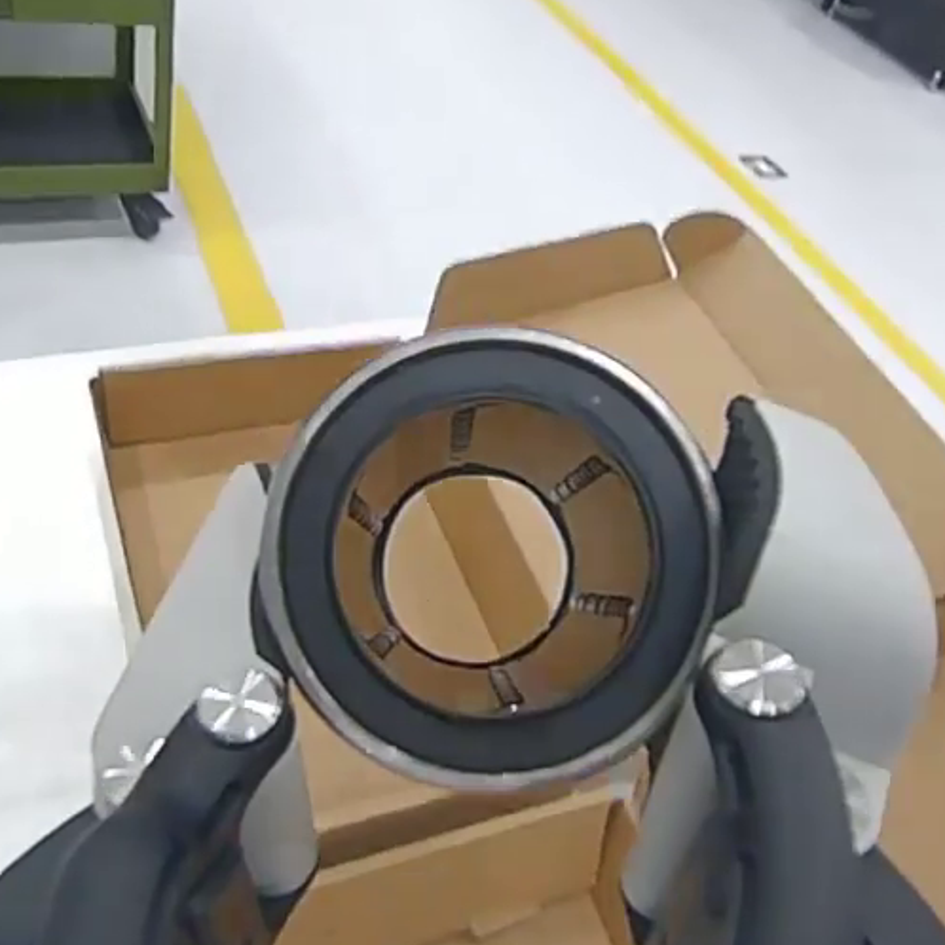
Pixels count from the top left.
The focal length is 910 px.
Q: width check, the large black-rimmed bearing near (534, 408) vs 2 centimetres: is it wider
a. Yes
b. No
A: a
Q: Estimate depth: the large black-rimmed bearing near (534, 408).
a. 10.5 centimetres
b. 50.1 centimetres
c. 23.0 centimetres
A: a
